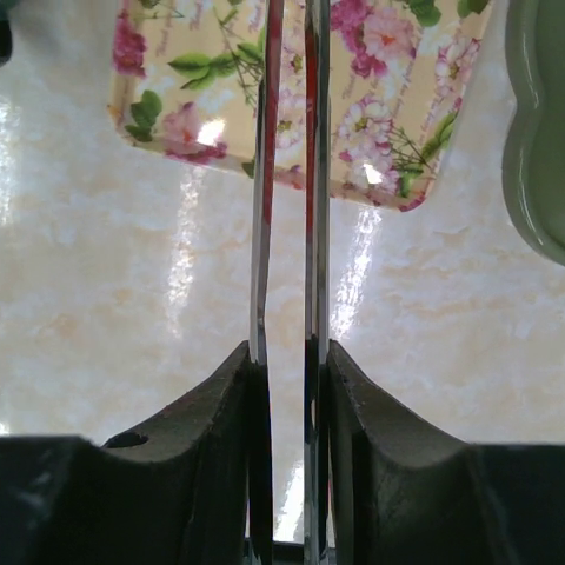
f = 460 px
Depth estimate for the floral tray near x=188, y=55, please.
28.4 centimetres
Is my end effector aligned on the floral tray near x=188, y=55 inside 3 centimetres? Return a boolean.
false
